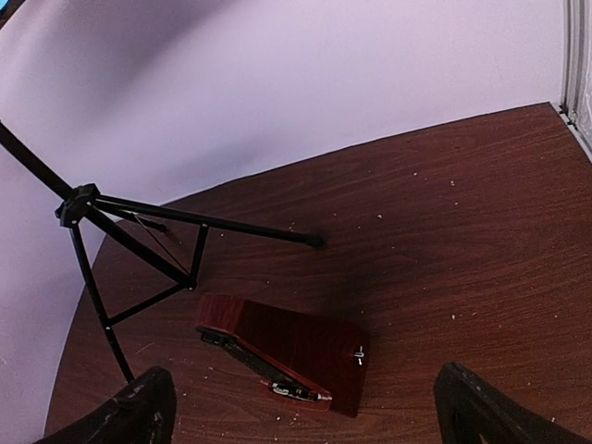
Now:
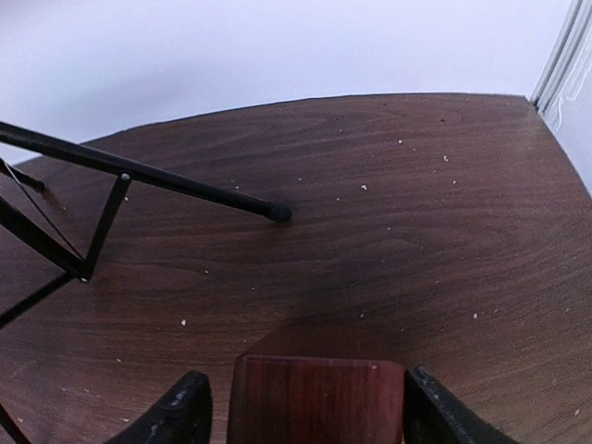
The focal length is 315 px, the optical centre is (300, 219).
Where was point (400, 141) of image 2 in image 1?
[415, 173]
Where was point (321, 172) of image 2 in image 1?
[350, 207]
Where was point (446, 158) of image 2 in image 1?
[453, 183]
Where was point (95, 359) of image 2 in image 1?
[193, 339]
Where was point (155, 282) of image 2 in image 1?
[236, 289]
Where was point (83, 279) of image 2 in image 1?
[190, 289]
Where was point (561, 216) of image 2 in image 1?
[565, 223]
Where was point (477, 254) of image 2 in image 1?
[465, 265]
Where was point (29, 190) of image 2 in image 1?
[153, 231]
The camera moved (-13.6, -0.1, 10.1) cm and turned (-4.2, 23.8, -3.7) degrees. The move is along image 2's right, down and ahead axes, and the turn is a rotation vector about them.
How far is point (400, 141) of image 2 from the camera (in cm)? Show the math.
Match in image 1: (415, 173)
Lens distortion: too large to triangulate
Depth ≈ 36.0 cm
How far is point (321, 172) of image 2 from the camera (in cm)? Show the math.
Match in image 1: (350, 207)
Lens distortion: small
Corrected for the turn = (350, 207) rotated by (4.2, -23.8, 3.7) degrees = (218, 182)
Parallax in x = 218 - 321 = -103 px
Pixels from centre = 218 - 300 = -82 px
Depth = (focal length · move right - pixels from centre · move ahead) / parallax = (315 · (-13.6) - (-82) · 10.1) / (-103) = (-4284 - (-828.2)) / (-103) = -3455.8 / (-103) = 33.6 cm
